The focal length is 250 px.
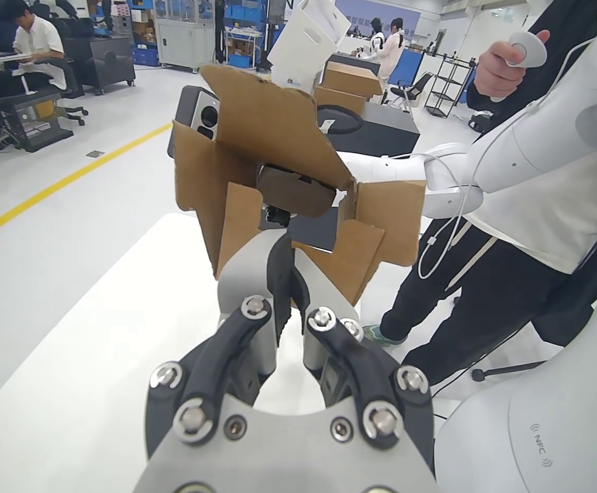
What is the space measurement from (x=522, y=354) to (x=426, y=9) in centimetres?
819.6

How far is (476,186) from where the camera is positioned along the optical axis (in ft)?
1.291

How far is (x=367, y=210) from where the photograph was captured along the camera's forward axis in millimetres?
146

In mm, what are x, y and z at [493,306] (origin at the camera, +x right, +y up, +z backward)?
(505, -154, -642)

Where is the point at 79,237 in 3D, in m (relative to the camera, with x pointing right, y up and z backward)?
(-1.345, 0.055, -1.437)

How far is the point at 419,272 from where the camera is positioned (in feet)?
2.972

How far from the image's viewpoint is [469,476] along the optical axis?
276 millimetres

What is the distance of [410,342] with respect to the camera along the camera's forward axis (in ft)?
4.443

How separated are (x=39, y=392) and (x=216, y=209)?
1.711ft

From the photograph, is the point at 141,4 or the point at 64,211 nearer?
the point at 64,211

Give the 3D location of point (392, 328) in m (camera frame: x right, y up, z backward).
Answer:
(0.445, -0.384, -1.180)

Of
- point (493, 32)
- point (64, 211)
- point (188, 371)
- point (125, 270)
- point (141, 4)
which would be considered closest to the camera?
point (188, 371)

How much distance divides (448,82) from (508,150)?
717.1 cm

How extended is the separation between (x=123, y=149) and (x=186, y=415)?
2.958m

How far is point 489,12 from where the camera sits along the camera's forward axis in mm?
5416

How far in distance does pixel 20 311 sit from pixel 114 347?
1.159 meters

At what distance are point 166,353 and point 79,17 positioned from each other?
4773 millimetres

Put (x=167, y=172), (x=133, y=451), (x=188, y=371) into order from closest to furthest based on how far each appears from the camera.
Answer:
(x=188, y=371), (x=133, y=451), (x=167, y=172)

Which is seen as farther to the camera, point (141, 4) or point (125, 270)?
point (141, 4)

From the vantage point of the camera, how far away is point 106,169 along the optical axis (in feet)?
6.614

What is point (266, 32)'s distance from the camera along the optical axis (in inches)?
224.43

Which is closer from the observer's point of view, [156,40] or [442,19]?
[156,40]

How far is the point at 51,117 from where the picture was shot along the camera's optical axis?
7.157 ft
